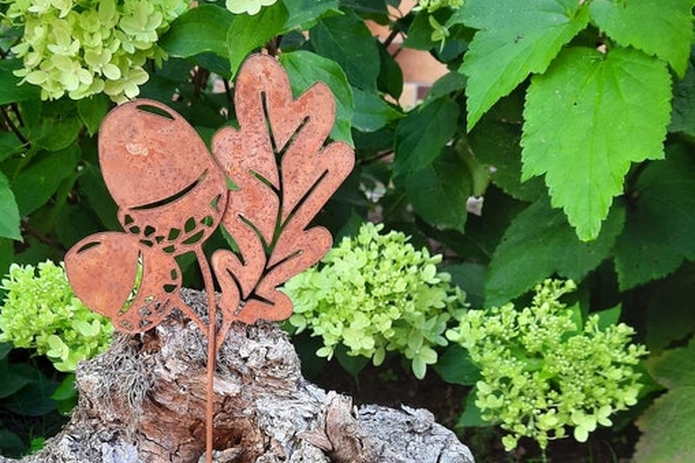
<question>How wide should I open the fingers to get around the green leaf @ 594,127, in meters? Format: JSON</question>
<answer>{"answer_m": 0.088}</answer>
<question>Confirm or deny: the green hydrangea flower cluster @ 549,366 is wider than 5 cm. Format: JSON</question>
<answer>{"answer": true}</answer>
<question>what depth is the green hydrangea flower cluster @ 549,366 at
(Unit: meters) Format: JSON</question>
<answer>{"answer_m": 0.932}</answer>
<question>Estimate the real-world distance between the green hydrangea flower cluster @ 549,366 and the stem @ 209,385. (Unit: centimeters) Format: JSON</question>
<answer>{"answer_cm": 25.3}</answer>
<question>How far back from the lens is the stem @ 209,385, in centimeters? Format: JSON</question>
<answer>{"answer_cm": 79.9}</answer>
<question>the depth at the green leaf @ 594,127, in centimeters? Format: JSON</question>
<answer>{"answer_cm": 85.9}</answer>
